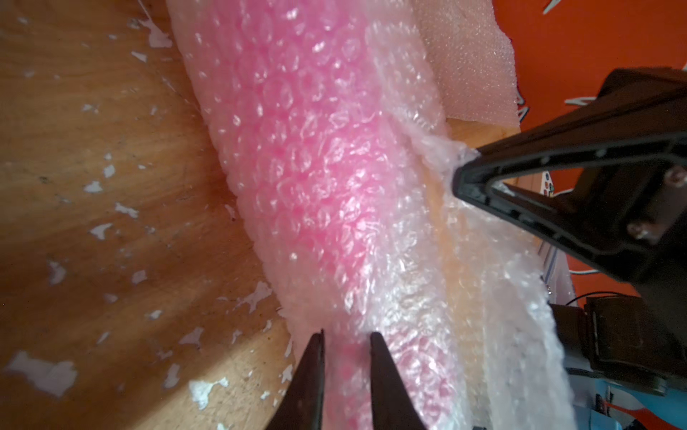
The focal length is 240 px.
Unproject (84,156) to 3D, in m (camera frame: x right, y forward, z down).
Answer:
(-0.105, 0.096, -0.020)

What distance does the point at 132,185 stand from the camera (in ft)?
0.34

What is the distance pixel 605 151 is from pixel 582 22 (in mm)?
555

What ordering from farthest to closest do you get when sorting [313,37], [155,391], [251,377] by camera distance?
[251,377]
[155,391]
[313,37]

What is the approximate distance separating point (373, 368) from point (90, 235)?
0.385 feet

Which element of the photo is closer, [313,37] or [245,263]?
[313,37]

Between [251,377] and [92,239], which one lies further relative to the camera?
[251,377]

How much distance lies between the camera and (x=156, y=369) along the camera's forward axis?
0.335 ft

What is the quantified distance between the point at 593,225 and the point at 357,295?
111 mm

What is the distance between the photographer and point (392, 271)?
0.11m

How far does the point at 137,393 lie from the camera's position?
0.320 ft

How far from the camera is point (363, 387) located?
94 mm

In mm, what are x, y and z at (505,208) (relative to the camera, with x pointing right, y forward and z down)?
(77, 117, 0)

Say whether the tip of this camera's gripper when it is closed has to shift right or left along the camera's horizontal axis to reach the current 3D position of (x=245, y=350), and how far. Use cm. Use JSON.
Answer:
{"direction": "left", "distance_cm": 5.2}

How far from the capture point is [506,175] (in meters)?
0.11

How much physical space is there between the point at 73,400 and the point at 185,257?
56 millimetres

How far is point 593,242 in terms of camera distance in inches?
4.08

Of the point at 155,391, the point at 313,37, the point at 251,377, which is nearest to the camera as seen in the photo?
the point at 313,37

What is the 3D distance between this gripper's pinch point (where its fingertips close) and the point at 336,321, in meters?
0.009

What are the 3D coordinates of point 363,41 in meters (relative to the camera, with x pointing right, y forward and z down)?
(0.006, 0.086, -0.056)

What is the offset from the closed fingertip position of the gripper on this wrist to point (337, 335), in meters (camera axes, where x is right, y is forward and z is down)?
(-0.004, 0.003, -0.002)

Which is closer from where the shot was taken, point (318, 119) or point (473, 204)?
point (318, 119)

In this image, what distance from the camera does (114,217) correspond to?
10.0 centimetres

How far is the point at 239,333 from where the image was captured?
4.86 inches

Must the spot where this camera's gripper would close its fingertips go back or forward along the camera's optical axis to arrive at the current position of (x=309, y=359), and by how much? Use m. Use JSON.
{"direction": "back", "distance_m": 0.017}
